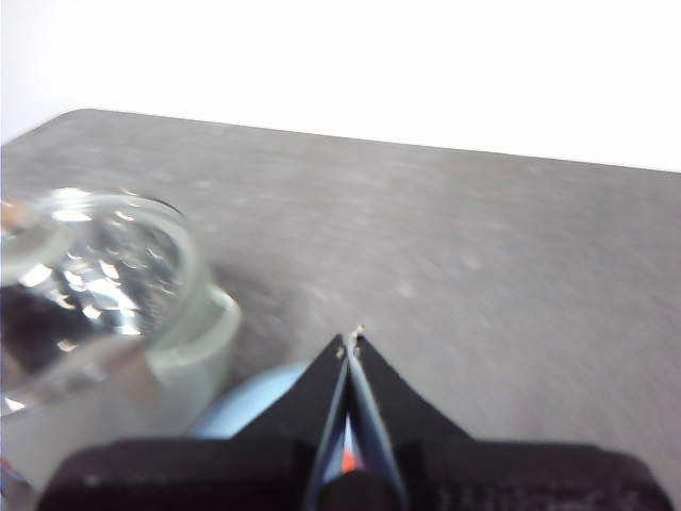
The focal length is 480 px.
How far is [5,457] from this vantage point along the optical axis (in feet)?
0.941

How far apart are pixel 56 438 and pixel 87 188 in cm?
51.8

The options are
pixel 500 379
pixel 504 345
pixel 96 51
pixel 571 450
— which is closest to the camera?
pixel 571 450

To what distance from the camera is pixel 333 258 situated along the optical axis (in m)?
0.565

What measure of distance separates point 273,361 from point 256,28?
1.828 ft

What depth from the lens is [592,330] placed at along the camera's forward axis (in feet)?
1.519

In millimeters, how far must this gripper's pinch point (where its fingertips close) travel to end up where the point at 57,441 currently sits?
253

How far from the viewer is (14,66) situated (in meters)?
0.950

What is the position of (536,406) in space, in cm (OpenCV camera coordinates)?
(15.7, 12.8, 40.4)

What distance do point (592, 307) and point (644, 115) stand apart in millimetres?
334

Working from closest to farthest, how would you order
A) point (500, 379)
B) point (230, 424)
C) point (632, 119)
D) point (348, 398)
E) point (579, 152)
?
point (348, 398)
point (230, 424)
point (500, 379)
point (632, 119)
point (579, 152)

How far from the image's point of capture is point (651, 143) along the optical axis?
67.4cm

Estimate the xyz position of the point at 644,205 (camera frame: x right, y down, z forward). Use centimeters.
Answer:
(37.5, -6.1, 61.3)

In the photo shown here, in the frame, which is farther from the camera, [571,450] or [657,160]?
[657,160]

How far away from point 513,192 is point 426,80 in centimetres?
21.9

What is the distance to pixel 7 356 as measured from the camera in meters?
0.402

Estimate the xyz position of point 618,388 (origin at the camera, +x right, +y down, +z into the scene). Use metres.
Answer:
(0.231, 0.115, 0.413)

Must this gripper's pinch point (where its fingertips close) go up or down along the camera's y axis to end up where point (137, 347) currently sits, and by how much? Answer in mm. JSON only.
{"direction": "down", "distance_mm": 32}

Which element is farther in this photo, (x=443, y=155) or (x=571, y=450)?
(x=443, y=155)

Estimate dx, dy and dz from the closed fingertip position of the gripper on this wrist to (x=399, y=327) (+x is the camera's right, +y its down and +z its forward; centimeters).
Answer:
(5.1, 4.7, 34.4)

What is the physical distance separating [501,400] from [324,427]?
367 millimetres

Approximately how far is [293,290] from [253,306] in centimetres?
4.6

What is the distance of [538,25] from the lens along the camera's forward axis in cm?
63.2

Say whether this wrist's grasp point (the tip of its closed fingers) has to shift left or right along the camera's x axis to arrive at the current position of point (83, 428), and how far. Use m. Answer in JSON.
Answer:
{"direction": "left", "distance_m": 0.162}

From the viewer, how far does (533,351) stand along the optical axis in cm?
44.7

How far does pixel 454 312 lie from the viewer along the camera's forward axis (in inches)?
19.27
